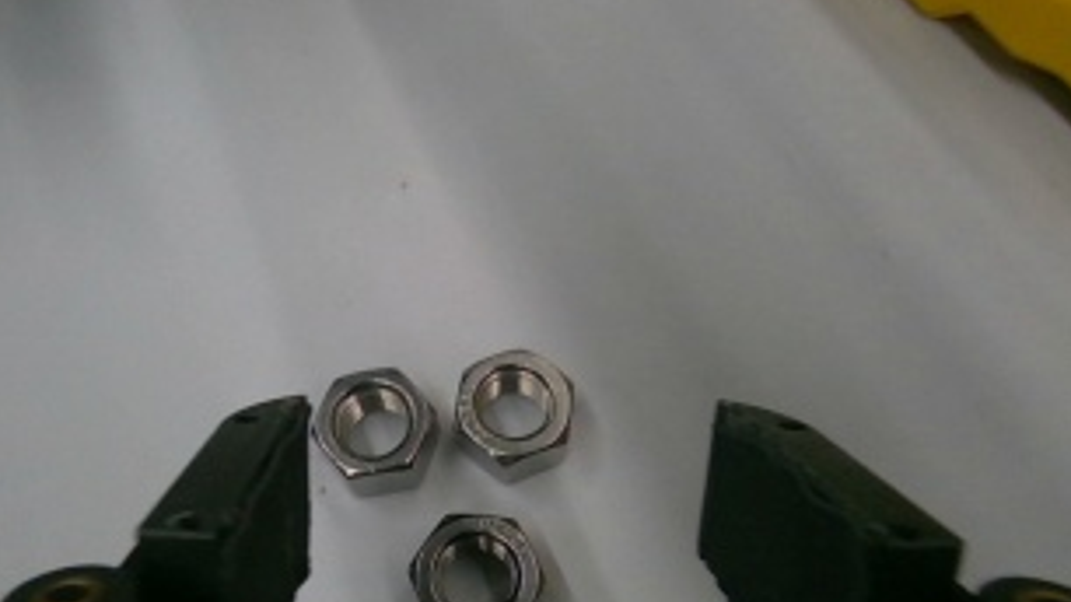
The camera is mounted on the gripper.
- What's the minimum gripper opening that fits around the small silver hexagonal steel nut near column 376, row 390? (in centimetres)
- About 2.0 centimetres, judging by the image.
